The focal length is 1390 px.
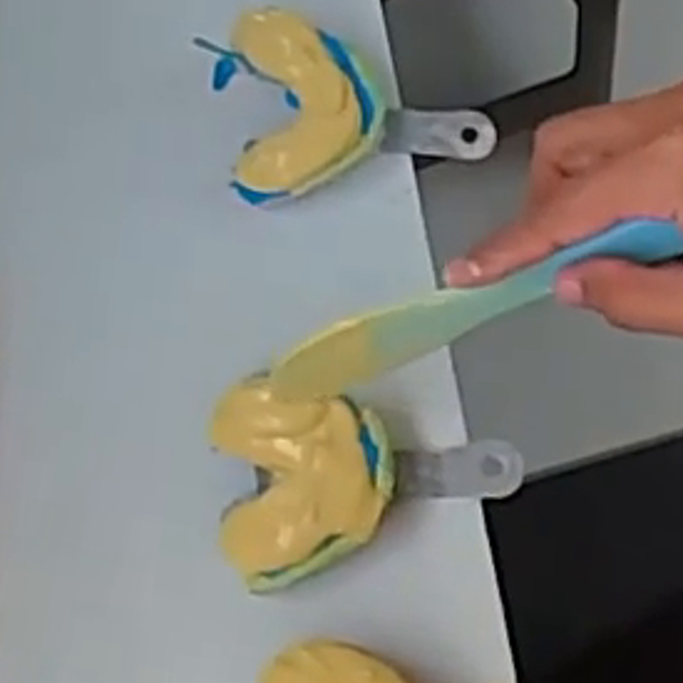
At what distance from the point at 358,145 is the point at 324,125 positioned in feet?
0.053

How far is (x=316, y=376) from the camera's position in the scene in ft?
1.554

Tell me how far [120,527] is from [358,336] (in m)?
0.146

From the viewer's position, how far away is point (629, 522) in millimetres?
1028

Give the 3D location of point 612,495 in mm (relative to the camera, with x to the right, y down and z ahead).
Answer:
(198, 112, 1033)

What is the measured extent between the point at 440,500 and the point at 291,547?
0.060m

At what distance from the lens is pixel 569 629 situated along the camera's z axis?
1.022 metres

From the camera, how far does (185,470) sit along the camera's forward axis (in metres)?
0.560

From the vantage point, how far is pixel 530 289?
0.446 m

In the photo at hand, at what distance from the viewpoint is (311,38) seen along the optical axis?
0.531 metres

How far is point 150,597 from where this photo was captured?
1.779ft

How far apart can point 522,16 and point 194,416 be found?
794 mm

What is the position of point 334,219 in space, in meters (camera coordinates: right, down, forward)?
(-0.003, -0.049, 0.551)

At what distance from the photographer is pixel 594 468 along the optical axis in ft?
3.392

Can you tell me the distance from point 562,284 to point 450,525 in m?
0.110

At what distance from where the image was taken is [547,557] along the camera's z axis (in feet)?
3.389

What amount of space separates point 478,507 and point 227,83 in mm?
201

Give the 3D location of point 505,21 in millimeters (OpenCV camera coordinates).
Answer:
(150, -292, 1252)
